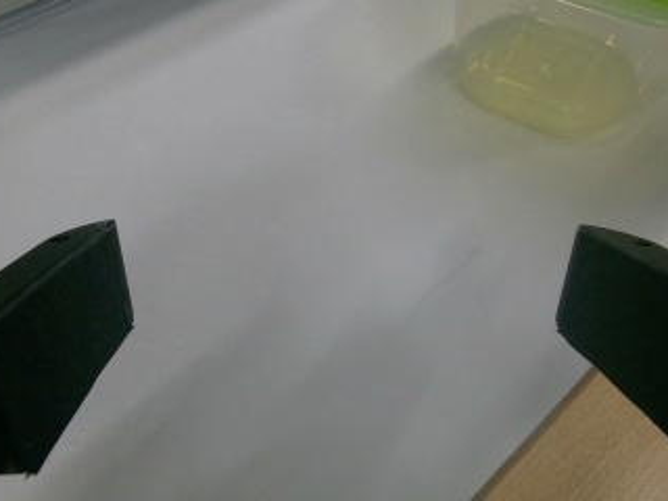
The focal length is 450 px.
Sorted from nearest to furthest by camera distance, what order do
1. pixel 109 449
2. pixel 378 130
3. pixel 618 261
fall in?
pixel 618 261 → pixel 109 449 → pixel 378 130

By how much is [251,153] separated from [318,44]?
65 mm

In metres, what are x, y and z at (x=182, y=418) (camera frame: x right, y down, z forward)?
(-0.040, 0.044, 0.116)

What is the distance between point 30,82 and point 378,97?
13.9cm

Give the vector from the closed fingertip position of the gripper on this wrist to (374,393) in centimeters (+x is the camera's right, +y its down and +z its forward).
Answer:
(0.6, 3.2, 1.0)

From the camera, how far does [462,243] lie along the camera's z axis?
0.149 m

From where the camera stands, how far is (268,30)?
0.196 m

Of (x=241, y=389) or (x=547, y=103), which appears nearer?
(x=241, y=389)

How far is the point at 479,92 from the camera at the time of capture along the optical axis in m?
0.182

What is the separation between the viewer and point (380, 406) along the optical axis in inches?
4.78

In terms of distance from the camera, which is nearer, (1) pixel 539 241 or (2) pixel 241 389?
(2) pixel 241 389

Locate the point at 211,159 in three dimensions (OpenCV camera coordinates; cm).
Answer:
(-4.4, -3.2, 15.9)

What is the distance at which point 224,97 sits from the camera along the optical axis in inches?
6.87

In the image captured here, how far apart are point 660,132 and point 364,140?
11.4 cm

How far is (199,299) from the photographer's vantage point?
133 millimetres

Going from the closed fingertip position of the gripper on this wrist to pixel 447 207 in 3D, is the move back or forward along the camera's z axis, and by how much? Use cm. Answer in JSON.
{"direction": "forward", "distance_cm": 4.2}

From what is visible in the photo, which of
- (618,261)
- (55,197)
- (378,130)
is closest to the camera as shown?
(618,261)

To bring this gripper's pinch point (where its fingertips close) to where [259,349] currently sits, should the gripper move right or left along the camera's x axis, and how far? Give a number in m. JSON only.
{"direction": "left", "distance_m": 0.026}

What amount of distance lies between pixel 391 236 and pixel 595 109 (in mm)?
104

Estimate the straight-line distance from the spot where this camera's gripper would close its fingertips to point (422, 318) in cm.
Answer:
3.3

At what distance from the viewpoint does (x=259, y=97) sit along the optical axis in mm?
176

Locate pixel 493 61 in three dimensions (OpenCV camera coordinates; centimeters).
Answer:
(6.6, -7.9, 19.1)

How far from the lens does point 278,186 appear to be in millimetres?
155

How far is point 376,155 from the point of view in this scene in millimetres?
165

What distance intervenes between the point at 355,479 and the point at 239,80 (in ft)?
0.488

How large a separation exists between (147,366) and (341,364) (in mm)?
54

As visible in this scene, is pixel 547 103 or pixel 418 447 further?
pixel 547 103
